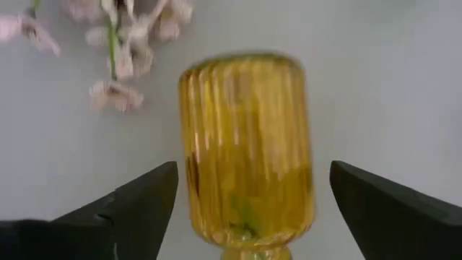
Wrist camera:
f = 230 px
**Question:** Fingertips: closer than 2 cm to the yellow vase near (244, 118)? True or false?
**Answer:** False.

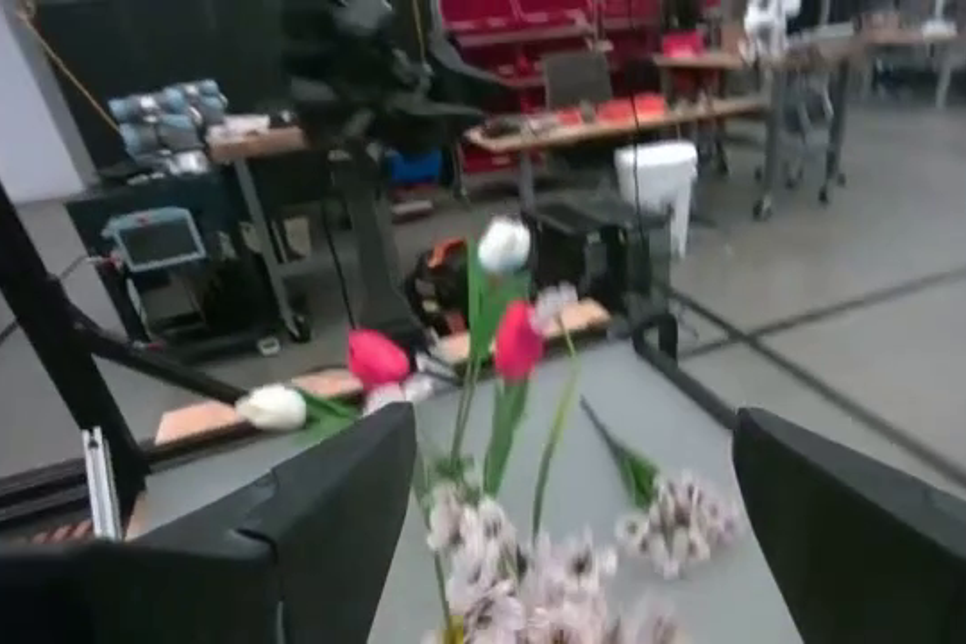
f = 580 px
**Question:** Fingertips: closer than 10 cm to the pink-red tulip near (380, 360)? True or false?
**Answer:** False.

